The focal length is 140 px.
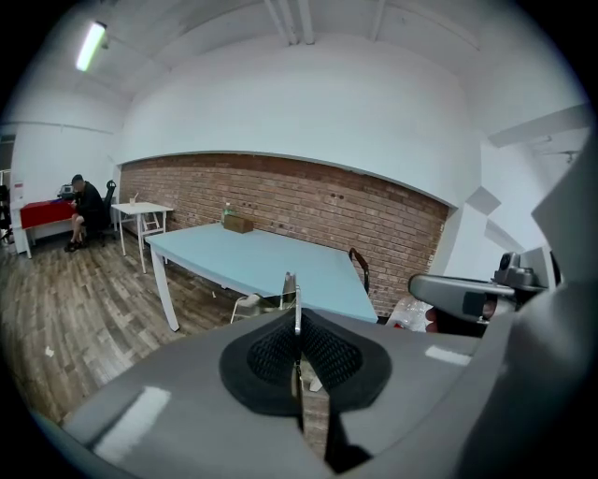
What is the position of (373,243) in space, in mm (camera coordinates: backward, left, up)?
(-1139, -639, -36)

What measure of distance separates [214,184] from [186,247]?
3.088 ft

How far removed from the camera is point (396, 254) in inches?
44.10

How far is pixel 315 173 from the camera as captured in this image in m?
1.10

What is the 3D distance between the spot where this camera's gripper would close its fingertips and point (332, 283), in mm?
546

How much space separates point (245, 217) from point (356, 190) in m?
1.02

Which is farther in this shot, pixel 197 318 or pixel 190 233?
pixel 197 318

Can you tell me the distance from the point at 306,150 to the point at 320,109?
0.37 metres

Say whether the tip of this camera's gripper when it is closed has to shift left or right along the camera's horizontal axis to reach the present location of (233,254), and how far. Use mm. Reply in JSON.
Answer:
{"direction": "left", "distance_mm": 347}

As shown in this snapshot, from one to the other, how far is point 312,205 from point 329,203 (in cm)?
14.1

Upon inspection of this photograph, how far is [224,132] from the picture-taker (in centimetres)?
101.0

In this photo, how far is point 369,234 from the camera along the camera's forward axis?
1.13m

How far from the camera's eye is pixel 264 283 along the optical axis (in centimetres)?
51.1

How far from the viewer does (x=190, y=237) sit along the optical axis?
74.5cm

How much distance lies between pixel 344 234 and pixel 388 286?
68.7 cm

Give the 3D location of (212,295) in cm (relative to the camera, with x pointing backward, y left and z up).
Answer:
(-128.5, 91.0, -58.4)

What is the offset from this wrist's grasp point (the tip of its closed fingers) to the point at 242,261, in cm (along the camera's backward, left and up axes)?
(-53.0, 27.9, -5.1)

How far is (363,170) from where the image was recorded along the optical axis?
93.7cm

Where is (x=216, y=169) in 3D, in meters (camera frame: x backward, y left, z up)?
(-1.236, 0.852, 0.716)

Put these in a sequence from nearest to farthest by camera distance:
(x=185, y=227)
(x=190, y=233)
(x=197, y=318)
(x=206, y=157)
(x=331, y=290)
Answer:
(x=331, y=290) → (x=190, y=233) → (x=197, y=318) → (x=206, y=157) → (x=185, y=227)

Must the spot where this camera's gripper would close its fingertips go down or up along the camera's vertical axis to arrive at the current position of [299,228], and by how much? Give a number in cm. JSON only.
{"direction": "up", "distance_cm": 14.8}

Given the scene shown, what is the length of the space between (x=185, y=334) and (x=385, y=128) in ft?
7.24

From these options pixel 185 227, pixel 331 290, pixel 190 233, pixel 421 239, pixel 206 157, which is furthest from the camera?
pixel 185 227

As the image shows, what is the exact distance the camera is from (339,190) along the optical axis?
3.609 ft

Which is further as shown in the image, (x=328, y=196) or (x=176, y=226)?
(x=176, y=226)

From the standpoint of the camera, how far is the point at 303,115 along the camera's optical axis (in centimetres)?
89.2

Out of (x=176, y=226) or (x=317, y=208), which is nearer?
(x=317, y=208)
